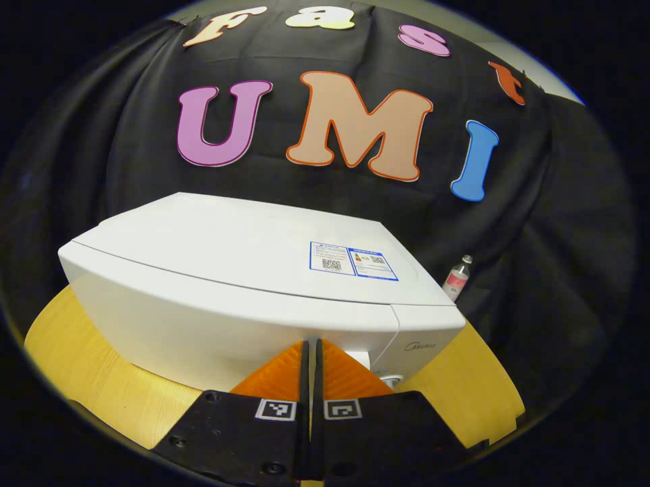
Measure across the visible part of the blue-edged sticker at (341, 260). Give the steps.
Physical size: about 8.0 cm
Endpoints: (309, 255), (391, 268)
Size in the image = sqrt((391 - 309)^2 + (268 - 255)^2) = 83 px
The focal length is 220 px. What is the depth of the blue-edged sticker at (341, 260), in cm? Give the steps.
Distance from the camera = focal length * physical size / size in the image = 220 * 8.0 / 83 = 21.2 cm
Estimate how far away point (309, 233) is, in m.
0.243
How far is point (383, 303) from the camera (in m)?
0.145
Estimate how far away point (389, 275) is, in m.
0.184
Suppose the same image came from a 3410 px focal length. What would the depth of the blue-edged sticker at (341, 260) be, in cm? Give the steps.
Distance from the camera = focal length * physical size / size in the image = 3410 * 8.0 / 83 = 328.7 cm
